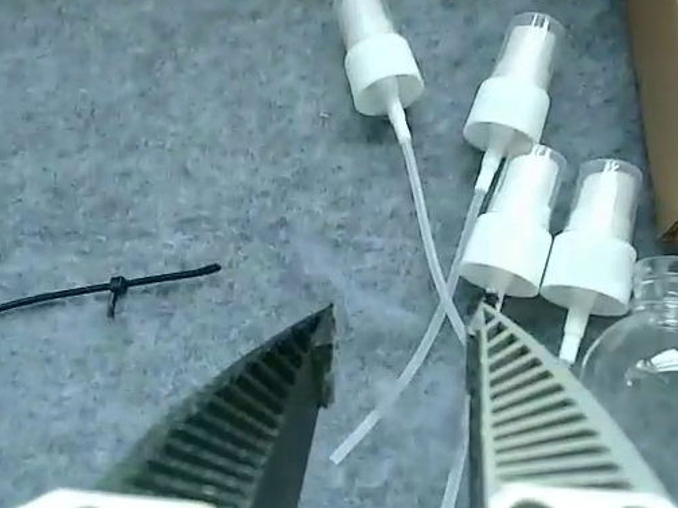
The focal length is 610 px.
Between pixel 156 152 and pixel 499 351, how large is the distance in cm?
14.6

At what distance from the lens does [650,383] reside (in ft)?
0.536

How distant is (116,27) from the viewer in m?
0.234

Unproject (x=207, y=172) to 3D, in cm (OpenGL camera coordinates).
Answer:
(-4.5, 2.8, -20.8)

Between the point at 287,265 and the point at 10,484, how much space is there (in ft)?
0.344

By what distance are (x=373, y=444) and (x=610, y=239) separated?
3.36 inches

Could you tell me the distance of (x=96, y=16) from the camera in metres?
0.237

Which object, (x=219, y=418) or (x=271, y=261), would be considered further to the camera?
(x=271, y=261)

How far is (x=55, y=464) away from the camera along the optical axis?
0.608 feet

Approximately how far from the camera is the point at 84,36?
0.235 metres

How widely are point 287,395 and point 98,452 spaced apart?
10.3 centimetres

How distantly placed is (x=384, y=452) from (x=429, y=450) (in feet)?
0.041

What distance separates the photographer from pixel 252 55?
0.220 m

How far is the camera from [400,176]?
196mm

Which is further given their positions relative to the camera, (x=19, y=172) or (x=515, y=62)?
(x=19, y=172)

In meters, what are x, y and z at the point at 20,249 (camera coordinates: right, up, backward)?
(-0.108, 0.002, -0.210)

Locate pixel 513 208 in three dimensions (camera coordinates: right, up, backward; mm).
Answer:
(49, 13, -170)

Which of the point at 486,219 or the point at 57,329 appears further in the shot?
the point at 57,329

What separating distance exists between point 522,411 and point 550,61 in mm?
124

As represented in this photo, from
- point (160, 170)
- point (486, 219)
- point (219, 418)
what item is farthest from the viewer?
point (160, 170)

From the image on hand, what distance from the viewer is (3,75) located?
23.5 cm

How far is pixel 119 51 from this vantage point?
0.755ft

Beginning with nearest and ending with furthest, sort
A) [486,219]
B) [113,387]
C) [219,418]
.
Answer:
1. [219,418]
2. [486,219]
3. [113,387]
